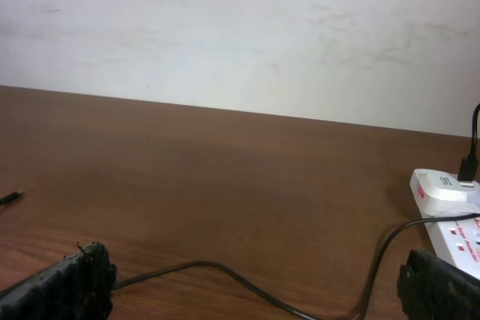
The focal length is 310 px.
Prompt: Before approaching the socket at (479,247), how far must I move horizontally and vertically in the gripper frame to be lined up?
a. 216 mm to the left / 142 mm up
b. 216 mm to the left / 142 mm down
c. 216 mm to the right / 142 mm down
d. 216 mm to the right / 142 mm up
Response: c

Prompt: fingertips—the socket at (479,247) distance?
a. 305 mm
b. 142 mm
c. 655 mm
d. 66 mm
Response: a

